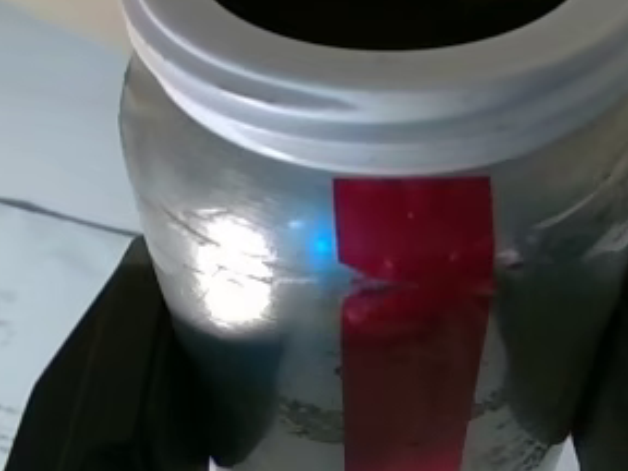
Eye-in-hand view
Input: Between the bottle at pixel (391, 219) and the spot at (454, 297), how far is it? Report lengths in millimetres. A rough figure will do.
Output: 10 mm
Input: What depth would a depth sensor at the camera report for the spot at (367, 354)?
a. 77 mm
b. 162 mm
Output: a
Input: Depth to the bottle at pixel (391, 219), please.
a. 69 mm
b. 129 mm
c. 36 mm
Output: a
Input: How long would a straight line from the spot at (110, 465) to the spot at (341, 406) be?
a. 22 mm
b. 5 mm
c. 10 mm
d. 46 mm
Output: a
